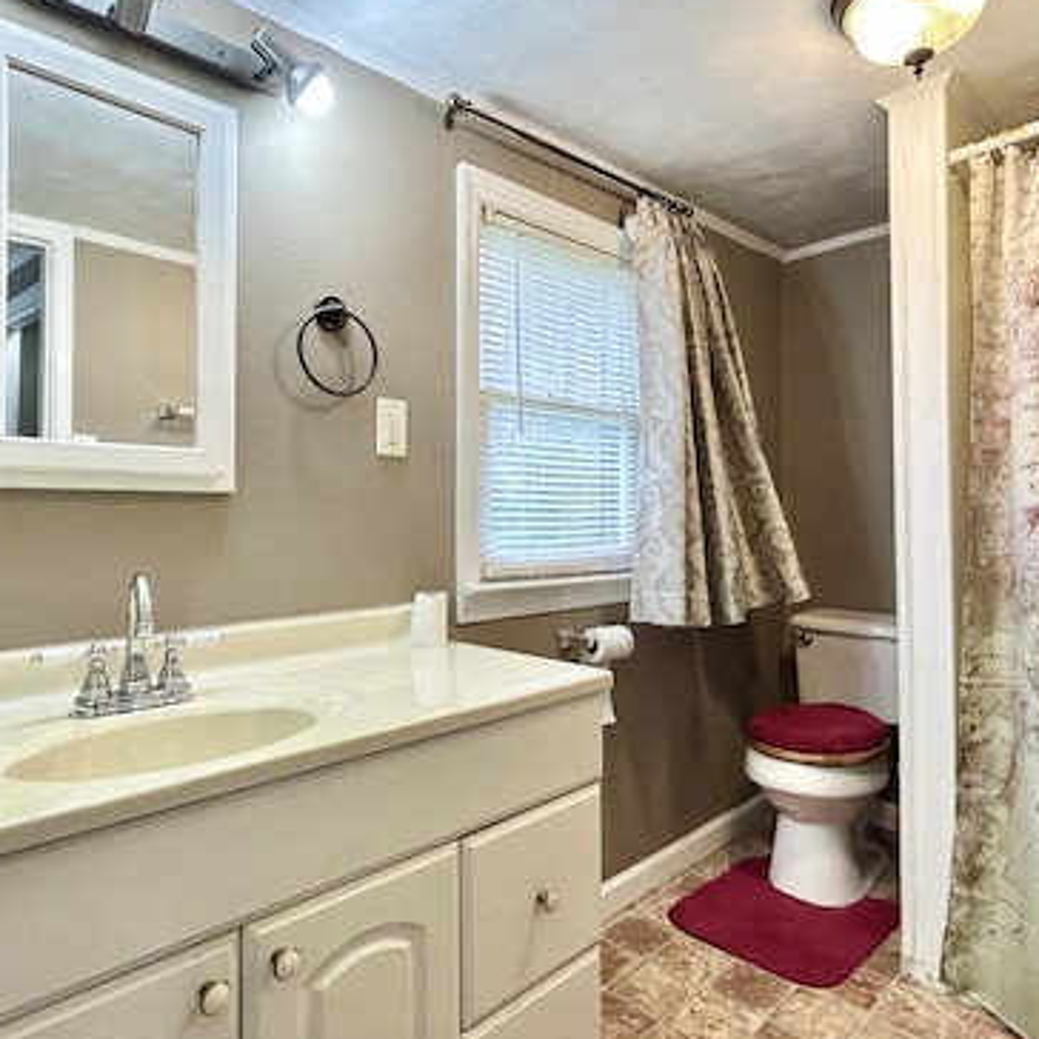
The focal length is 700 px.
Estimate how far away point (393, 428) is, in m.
1.50
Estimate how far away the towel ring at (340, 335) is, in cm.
138.8
